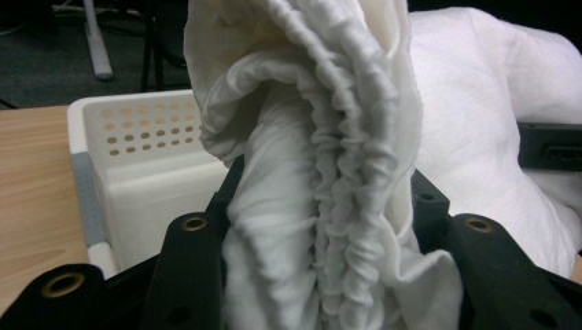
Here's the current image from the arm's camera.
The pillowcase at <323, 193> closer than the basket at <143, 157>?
yes
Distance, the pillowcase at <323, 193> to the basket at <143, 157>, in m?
approximately 0.289 meters
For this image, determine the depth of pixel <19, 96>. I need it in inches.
approximately 44.0 inches
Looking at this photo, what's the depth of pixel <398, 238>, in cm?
approximately 6.7 centimeters
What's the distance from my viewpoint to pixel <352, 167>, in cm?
approximately 6.6 centimeters
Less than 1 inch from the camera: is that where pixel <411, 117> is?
no
